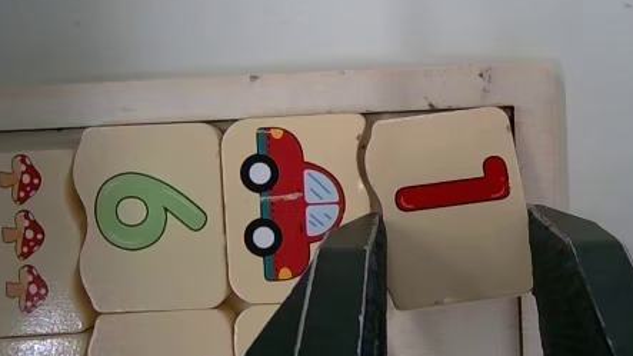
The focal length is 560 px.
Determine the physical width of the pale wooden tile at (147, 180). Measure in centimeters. 2.6
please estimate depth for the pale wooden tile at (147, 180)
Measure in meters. 0.109
